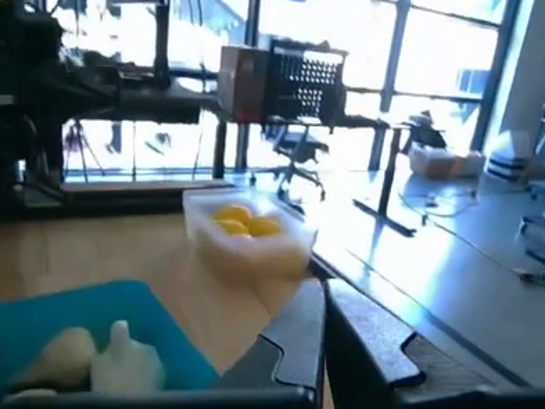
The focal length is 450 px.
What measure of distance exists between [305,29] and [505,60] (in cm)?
234.9

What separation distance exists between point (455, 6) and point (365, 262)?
2.97 meters

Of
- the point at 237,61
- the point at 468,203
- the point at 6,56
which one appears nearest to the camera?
the point at 6,56

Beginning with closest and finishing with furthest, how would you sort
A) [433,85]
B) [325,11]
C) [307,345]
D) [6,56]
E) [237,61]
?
[307,345] < [6,56] < [237,61] < [325,11] < [433,85]

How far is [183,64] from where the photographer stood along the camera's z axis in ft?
11.14

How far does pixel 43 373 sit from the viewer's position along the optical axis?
33.4 cm

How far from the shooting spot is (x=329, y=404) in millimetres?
356

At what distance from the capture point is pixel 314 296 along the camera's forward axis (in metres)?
0.09

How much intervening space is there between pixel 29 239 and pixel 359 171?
391.4cm

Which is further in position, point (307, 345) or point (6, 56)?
point (6, 56)

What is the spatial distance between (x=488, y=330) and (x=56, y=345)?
7.286 feet

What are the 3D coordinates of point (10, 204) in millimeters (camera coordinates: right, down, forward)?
(-366, 0, 638)

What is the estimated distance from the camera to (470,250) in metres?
3.08

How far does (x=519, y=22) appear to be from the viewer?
4463 millimetres

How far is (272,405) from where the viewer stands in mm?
34

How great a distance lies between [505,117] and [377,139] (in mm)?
1543

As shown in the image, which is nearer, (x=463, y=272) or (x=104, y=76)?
(x=104, y=76)

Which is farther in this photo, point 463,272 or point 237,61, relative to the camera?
point 463,272

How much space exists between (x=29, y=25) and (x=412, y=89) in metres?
4.38

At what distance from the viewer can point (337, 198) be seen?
3867mm

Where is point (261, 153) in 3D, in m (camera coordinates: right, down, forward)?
(-0.087, -0.431, 3.830)

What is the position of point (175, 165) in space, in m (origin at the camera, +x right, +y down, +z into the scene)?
(-0.775, -0.310, 3.660)

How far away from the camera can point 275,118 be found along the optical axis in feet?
8.17
